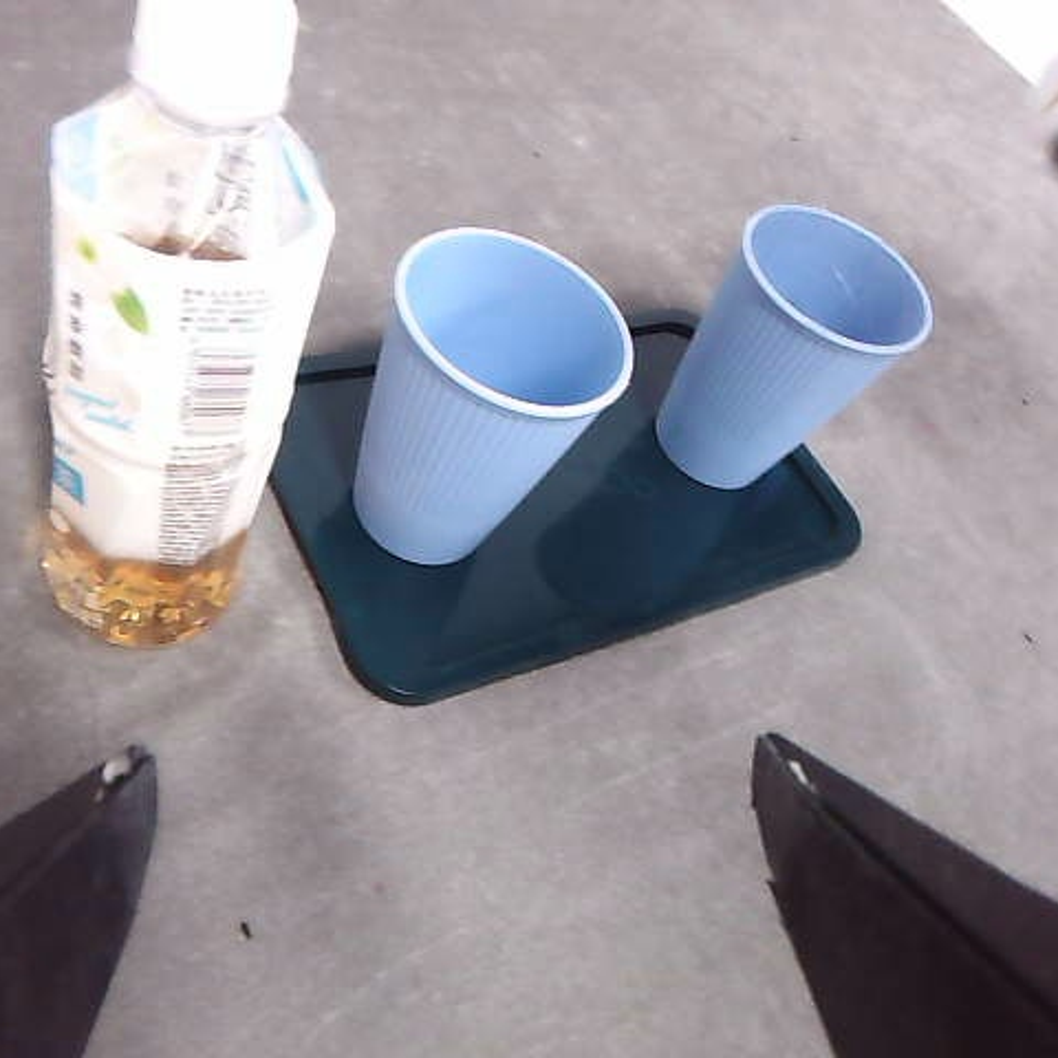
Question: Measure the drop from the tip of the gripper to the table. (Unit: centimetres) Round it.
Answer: 20 cm.

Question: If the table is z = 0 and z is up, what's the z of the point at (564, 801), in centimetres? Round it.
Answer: 0 cm.

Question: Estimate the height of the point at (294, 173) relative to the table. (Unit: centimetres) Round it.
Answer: 18 cm.

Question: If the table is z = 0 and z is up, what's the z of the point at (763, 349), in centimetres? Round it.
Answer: 8 cm.

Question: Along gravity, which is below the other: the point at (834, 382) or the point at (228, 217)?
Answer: The point at (834, 382).

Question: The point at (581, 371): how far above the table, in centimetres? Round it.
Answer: 9 cm.

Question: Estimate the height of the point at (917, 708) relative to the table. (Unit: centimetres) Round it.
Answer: 0 cm.

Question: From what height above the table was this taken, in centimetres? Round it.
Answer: 32 cm.

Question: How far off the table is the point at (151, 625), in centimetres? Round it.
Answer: 2 cm.

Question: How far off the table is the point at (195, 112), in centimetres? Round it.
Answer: 19 cm.

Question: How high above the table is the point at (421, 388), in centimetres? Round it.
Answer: 10 cm.

